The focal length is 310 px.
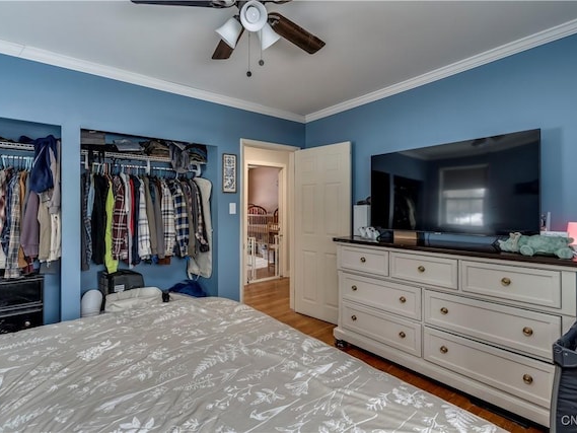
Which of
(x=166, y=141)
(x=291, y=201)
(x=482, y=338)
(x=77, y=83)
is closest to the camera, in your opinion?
(x=482, y=338)

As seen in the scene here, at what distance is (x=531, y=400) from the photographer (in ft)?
6.13

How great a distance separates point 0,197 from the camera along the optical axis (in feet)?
7.31

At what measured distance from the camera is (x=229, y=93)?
318cm

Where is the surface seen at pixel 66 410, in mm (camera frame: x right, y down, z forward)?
(-690, 601, 940)

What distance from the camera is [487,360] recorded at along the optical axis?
2.04 meters

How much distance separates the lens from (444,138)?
2753 millimetres

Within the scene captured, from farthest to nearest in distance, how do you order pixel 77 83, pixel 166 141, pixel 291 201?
pixel 291 201 → pixel 166 141 → pixel 77 83

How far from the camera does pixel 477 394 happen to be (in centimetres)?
208

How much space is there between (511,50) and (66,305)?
3910 millimetres

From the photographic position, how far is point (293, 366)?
1208 mm

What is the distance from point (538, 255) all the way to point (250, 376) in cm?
183

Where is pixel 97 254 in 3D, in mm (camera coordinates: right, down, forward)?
(-1633, 320, 2600)

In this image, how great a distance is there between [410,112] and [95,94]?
9.13ft

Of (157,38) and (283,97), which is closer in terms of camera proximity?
(157,38)

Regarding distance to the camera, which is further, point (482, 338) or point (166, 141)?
point (166, 141)

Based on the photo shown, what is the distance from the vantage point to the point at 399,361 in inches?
98.9

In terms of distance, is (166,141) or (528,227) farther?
(166,141)

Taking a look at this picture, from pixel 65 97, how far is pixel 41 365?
81.8 inches

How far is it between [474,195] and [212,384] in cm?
220

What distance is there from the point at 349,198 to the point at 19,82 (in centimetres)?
296

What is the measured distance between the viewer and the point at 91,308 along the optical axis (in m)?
2.63

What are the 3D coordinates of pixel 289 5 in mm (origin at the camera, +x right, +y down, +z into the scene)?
(3, -1225, 1805)
